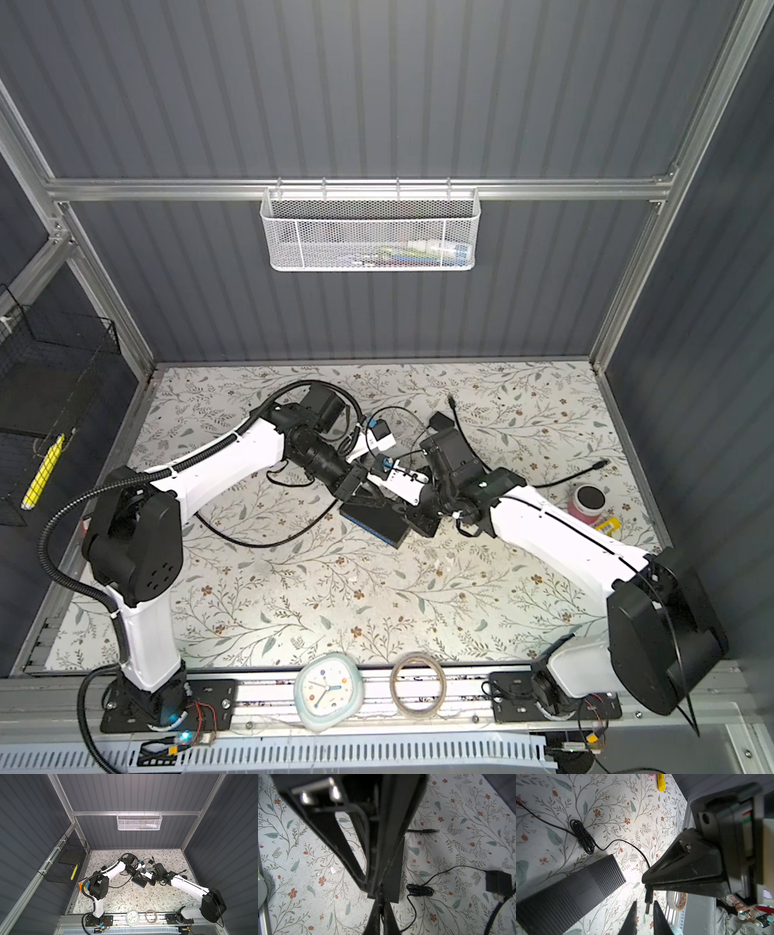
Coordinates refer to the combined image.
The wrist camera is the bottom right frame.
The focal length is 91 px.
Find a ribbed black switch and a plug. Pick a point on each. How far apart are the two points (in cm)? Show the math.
Ribbed black switch: at (571, 890), depth: about 14.1 cm
Plug: at (648, 896), depth: about 9.1 cm
Offset in the image plane: about 11.8 cm
Depth offset = 14.1 - 9.1 = 5.0 cm
Straight-line distance = sqrt(offset in the image plane^2 + depth offset^2) = sqrt(11.8^2 + 5.0^2) = 12.8 cm
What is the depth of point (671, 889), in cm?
9.3
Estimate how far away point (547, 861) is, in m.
0.145
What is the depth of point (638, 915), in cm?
24.3
